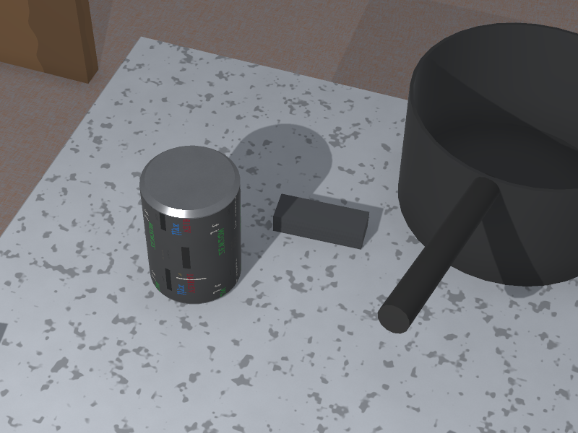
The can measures 71mm across.
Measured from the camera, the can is 727mm away.
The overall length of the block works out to 78mm.
